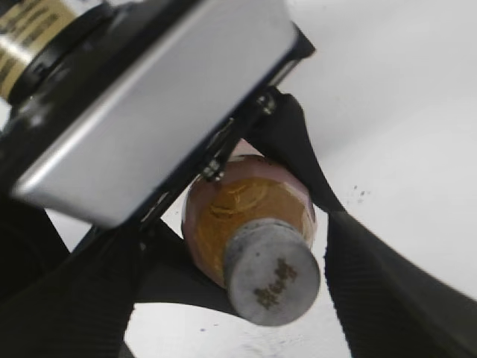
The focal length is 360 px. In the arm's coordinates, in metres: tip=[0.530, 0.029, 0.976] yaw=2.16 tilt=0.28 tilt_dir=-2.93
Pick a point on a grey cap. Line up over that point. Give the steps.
Grey cap: at (270, 266)
Spot straight below the gripper: (236, 241)
Gap right in the picture: about 0.010 m
Gap up in the picture: about -0.007 m
Picture right, in the arm's axes = (cos(yaw), sin(yaw)) = (cos(2.16), sin(2.16)) = (-0.556, 0.831)
Picture up, in the arm's axes = (-sin(yaw), cos(yaw)) = (-0.831, -0.556)
Move = gap right * picture right + gap up * picture up = 0.010 * (-0.556, 0.831) + (-0.007) * (-0.831, -0.556) = (0.000, 0.012) m
Goal = tip + move = (0.530, 0.029) + (0.000, 0.012) = (0.530, 0.041) m
Length of the move = sqrt(0.000^2 + 0.012^2) = 0.012 m
Lined up before the move (within 0.02 m)? 0.012 < 0.02, so yes
